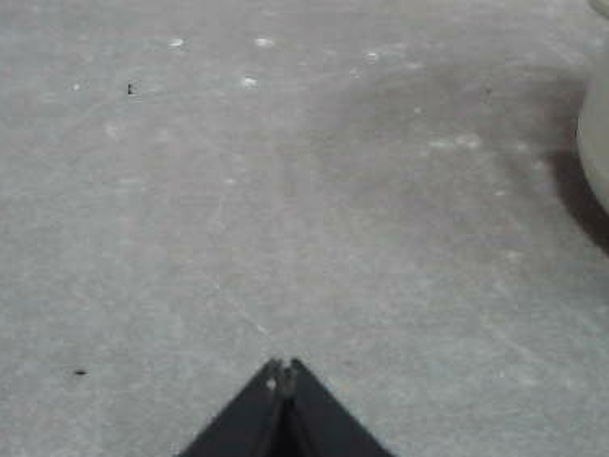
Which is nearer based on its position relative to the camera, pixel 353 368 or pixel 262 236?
pixel 353 368

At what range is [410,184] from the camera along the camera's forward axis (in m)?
0.389

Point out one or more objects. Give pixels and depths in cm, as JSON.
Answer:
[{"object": "grey table", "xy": [159, 169], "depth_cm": 38.7}]

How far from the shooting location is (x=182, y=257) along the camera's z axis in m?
0.327

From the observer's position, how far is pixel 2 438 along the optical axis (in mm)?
242

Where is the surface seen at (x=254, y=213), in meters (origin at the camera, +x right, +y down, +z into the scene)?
(-0.025, -0.007, 0.359)

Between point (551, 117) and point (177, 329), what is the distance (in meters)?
0.287

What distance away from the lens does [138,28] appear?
55.2 centimetres

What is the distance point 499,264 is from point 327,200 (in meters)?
0.090

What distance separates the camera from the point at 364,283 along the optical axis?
320 millimetres

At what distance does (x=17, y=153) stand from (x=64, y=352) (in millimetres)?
157

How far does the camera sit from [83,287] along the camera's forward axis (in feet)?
1.005

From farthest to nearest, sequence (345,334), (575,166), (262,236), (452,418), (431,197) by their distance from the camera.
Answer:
(575,166) > (431,197) > (262,236) > (345,334) > (452,418)

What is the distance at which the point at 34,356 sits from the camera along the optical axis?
0.272 m

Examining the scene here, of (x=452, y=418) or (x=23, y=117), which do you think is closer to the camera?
(x=452, y=418)

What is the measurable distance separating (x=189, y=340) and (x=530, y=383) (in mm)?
130

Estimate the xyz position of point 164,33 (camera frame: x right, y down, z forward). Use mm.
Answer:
(-103, -144, 545)

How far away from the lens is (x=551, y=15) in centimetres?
61.6
